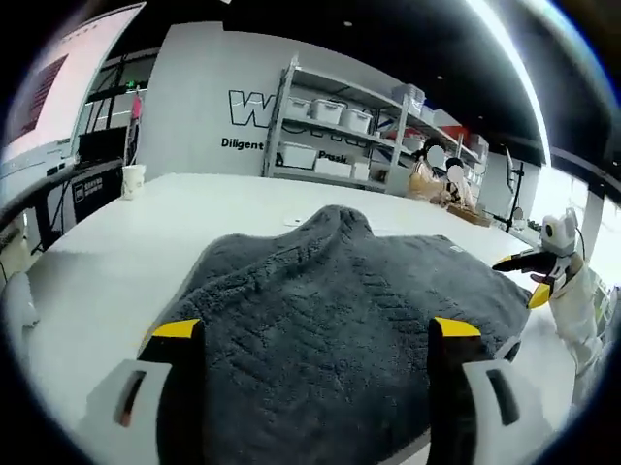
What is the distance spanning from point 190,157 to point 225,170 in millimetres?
499

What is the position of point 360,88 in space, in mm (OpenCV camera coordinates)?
(533, -1668, 1904)

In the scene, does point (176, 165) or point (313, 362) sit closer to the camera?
point (313, 362)

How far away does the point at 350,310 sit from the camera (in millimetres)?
188

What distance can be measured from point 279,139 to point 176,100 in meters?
1.49

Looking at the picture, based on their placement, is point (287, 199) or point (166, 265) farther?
point (287, 199)

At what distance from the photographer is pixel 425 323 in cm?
17.5

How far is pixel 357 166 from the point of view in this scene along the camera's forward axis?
8.416 feet

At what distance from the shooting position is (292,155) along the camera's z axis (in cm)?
218.4

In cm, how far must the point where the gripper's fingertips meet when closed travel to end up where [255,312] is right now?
6.4

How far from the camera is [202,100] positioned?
5.933 ft

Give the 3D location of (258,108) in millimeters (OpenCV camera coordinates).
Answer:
(-698, -1560, 2157)

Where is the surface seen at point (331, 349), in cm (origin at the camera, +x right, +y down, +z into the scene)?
(1.3, 9.2, 14.2)

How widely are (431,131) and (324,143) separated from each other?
183.9 centimetres

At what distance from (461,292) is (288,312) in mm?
260

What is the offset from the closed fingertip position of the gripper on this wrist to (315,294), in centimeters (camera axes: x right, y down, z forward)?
(0.4, 1.2, 7.9)

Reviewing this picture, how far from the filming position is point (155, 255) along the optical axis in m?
0.20

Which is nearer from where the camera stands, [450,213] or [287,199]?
[287,199]

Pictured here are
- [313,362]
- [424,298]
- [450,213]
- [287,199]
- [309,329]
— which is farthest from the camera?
[450,213]

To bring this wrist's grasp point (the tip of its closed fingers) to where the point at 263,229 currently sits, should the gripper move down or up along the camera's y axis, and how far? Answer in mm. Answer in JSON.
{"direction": "up", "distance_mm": 57}

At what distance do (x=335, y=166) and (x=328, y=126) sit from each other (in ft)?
1.86

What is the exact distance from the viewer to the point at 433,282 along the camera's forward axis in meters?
0.26

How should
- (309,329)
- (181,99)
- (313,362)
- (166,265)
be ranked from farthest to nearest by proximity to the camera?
(181,99), (166,265), (309,329), (313,362)

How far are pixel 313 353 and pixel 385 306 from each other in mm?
100

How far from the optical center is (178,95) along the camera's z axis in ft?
5.28

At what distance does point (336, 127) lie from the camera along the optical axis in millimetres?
1965

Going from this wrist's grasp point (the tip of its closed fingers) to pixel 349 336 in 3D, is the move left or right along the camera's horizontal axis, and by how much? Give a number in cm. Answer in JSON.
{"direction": "right", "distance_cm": 3.3}
